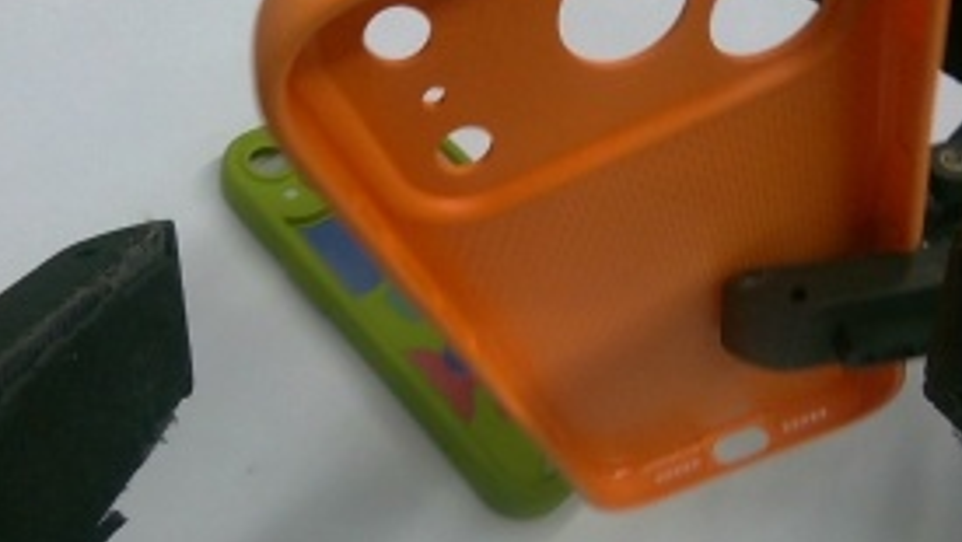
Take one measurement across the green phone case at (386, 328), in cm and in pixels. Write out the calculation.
Real span ~ 14.2 cm
Opposite edges: (231, 149), (544, 512)
Span in the image = sqrt((544 - 231)**2 + (512 - 149)**2) = 479 px
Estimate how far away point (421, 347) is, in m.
0.214
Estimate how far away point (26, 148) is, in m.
0.235
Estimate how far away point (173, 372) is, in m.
0.087
